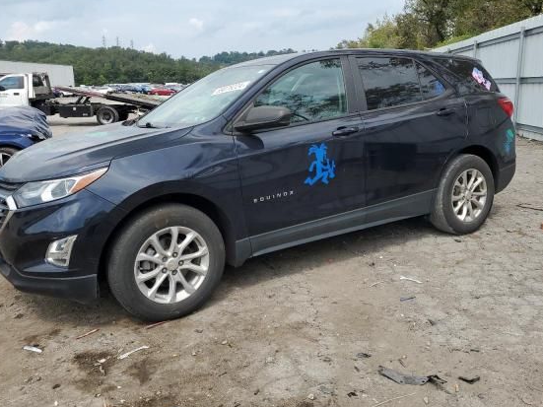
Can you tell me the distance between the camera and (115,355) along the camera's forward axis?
3121 mm

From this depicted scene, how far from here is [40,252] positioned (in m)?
3.20

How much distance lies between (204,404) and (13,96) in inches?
780

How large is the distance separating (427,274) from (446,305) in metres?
0.57

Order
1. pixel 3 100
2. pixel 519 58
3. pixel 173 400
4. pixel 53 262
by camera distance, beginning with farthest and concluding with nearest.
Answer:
pixel 3 100
pixel 519 58
pixel 53 262
pixel 173 400

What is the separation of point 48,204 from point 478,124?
12.5ft

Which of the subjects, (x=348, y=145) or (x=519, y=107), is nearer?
(x=348, y=145)

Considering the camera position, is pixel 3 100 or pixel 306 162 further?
pixel 3 100

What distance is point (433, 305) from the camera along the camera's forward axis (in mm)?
3661

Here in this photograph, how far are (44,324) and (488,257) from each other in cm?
356

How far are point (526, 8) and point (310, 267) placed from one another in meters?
27.1

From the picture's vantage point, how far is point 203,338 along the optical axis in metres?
3.28

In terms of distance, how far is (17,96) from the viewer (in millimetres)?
19367

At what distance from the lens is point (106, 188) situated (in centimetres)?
321

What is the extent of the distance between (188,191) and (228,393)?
52.7 inches

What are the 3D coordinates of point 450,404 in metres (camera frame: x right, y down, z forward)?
(0.88, 0.98, 2.57)

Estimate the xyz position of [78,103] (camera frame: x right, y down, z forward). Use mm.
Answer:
(-7214, -3718, 19153)

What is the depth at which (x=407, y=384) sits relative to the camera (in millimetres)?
2746

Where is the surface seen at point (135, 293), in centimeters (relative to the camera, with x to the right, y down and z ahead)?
(-87, 57, 332)

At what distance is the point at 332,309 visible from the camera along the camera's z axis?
3.63 meters

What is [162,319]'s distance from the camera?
347 centimetres

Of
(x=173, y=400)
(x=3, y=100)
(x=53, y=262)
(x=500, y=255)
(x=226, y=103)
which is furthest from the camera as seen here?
(x=3, y=100)

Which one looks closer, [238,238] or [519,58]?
[238,238]
